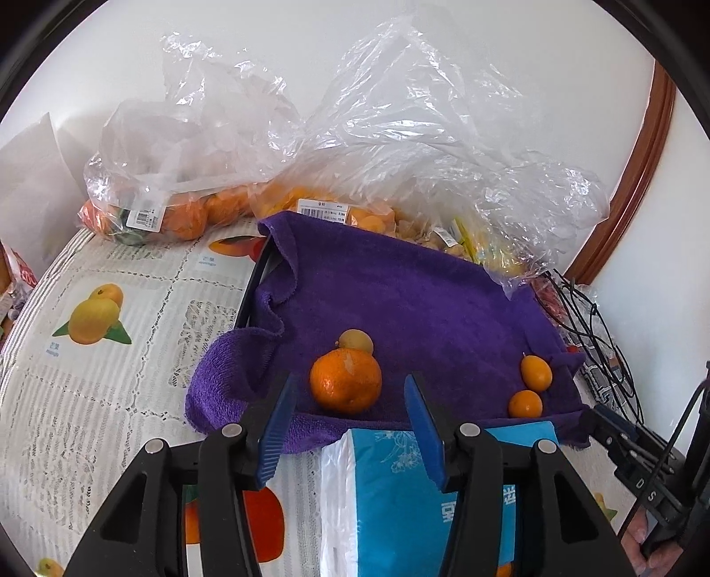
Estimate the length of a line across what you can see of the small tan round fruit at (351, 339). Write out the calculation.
Physical size ≈ 2.4 cm
Endpoints: (339, 336), (373, 344)
Apparent size = √((373 − 339)² + (344 − 336)²) = 35 px
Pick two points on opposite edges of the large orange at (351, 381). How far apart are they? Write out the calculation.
Physical size ≈ 4.1 cm
Endpoints: (310, 377), (381, 385)
Apparent size = √((381 − 310)² + (385 − 377)²) = 71 px
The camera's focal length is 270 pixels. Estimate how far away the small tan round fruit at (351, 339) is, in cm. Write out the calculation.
Distance = focal length × physical size / apparent size = 270 × 2.4 / 35 = 18.5 cm
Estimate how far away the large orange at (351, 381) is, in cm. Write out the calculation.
Distance = focal length × physical size / apparent size = 270 × 4.1 / 71 = 15.6 cm
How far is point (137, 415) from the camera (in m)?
0.122
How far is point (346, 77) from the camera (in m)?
0.152
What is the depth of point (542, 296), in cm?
33.6
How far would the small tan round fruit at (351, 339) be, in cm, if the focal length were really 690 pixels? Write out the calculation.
Distance = focal length × physical size / apparent size = 690 × 2.4 / 35 = 47.3 cm
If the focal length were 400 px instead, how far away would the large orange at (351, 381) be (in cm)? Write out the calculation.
Distance = focal length × physical size / apparent size = 400 × 4.1 / 71 = 23.1 cm
